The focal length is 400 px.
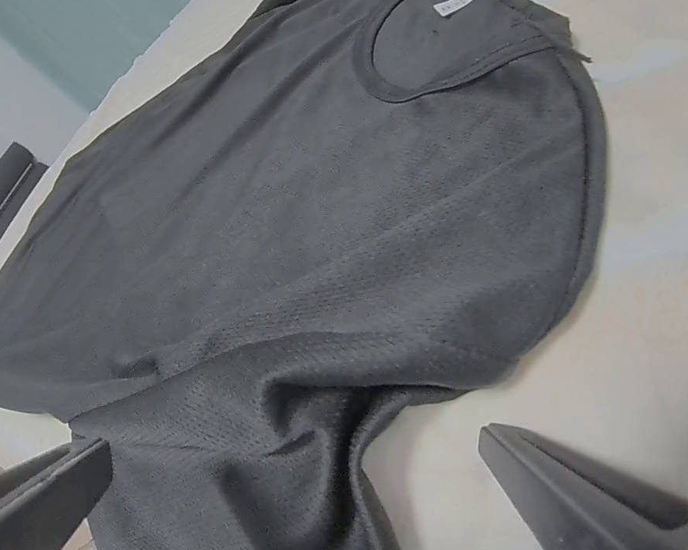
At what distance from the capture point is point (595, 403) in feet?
0.27

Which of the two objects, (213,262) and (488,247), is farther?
(213,262)

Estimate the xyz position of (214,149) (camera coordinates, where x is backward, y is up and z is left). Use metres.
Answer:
(-0.245, 0.082, 0.083)

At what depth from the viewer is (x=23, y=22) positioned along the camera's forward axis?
4.960 ft

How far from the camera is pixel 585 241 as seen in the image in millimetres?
96

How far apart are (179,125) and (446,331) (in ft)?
1.00

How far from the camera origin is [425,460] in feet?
0.31

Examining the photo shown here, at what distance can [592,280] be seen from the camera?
9.6 cm

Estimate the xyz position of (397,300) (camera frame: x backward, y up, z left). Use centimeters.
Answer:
(-11.2, -0.7, -1.5)

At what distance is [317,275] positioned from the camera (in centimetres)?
13.4

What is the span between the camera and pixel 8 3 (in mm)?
1397

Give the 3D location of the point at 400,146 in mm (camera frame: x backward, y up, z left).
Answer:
(-155, 50, -23)

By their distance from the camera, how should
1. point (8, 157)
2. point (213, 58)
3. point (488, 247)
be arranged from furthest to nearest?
1. point (8, 157)
2. point (213, 58)
3. point (488, 247)

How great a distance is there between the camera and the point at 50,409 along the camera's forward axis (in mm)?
192

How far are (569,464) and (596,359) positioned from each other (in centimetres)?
2.4

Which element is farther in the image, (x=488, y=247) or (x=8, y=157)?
(x=8, y=157)

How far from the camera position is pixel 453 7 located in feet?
0.64

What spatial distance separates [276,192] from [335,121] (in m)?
0.05

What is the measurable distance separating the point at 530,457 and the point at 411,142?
0.12 meters

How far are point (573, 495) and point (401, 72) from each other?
0.18m

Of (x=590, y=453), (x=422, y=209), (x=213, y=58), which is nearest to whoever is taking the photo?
(x=590, y=453)

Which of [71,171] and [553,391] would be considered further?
[71,171]

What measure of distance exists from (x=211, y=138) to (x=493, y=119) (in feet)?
0.63
